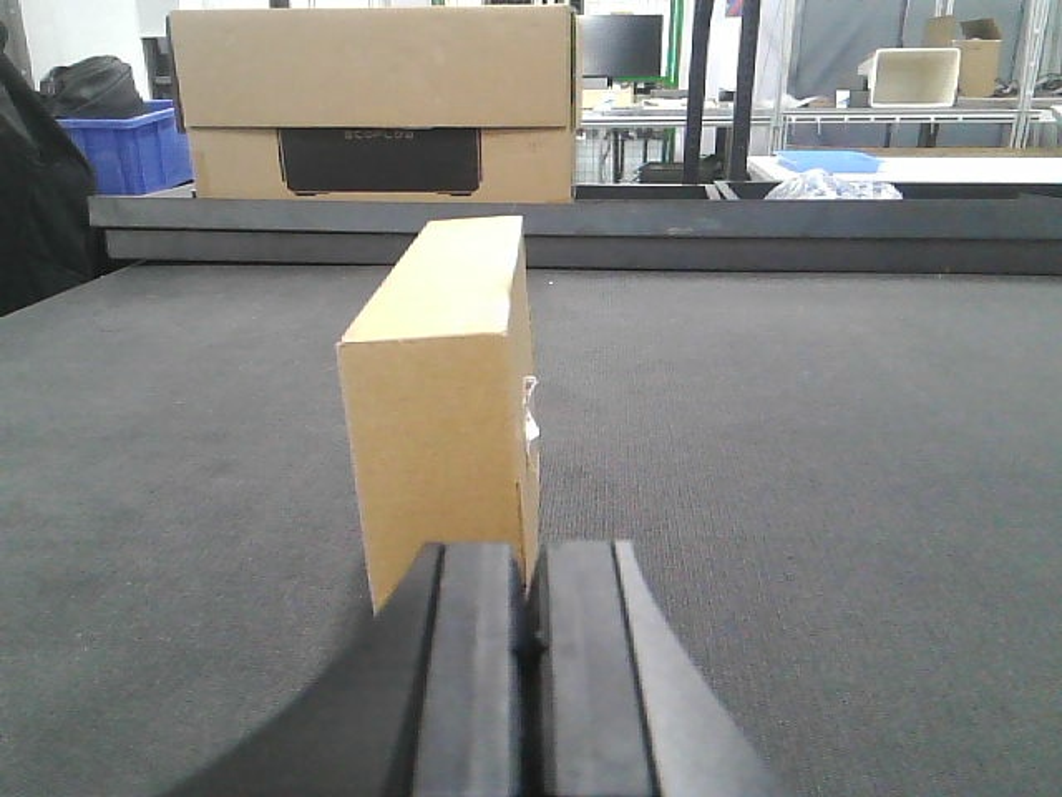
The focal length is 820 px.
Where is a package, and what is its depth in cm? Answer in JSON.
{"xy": [443, 103], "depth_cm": 93.7}
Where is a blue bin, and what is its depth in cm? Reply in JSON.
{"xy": [138, 156], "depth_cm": 156.8}
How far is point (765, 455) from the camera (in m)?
0.504
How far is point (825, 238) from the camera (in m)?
0.931
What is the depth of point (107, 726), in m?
0.306
